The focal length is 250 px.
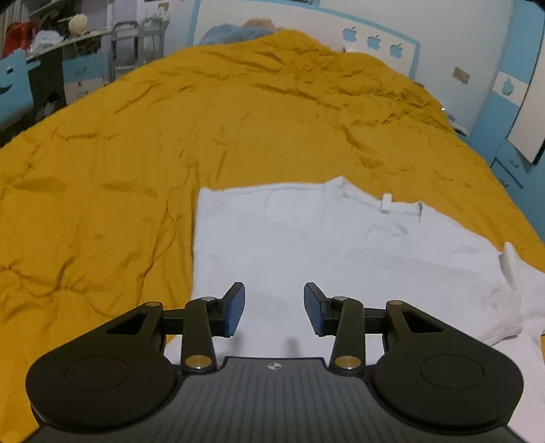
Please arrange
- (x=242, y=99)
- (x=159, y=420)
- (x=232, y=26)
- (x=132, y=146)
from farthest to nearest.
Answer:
(x=232, y=26)
(x=242, y=99)
(x=132, y=146)
(x=159, y=420)

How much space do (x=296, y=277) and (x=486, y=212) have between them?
50.4cm

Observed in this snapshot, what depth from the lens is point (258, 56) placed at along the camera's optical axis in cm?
96.4

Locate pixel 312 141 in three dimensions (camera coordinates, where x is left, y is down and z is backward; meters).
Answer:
(-0.080, -0.176, -0.502)

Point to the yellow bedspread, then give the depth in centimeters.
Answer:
(102, 170), 31.7 centimeters

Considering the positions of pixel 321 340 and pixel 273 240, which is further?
pixel 273 240

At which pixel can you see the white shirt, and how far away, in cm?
(307, 245), 28.5 cm

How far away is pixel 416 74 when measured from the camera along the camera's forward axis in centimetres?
137.1

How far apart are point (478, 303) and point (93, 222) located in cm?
52.0

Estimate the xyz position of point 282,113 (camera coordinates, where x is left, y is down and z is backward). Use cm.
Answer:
(-2.0, -28.7, -60.1)

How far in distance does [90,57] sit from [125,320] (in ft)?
6.28

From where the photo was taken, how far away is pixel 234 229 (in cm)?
28.2

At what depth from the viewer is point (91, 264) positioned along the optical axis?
0.697ft

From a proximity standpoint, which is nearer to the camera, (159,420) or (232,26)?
(159,420)

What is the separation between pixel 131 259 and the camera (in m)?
0.23

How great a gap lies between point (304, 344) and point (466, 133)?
6.376ft

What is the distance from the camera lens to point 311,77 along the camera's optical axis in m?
1.00

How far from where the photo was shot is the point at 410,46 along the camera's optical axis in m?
1.23

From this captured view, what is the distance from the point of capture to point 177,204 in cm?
30.0
